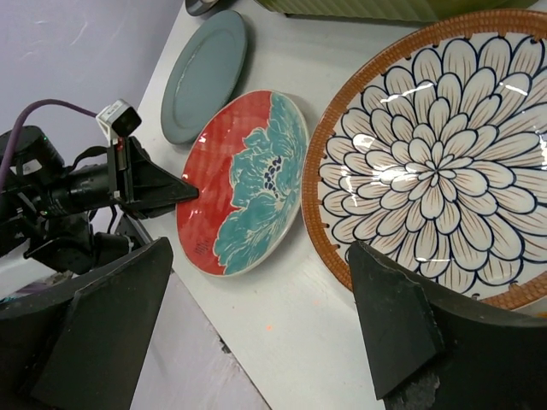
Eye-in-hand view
[request] Find the brown-white petal plate. Give the pixel, then the depth in inches. Answer "none" if you can't see it.
[reply] 436,162, 9.7in
[request] Which object has the greater depth, point 313,248 or point 413,266?
[reply] I'd go with point 313,248.
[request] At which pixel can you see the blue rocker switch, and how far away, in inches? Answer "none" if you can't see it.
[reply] none
[request] Quick one: depth of point 267,92?
[reply] Somewhere near 14.6in.
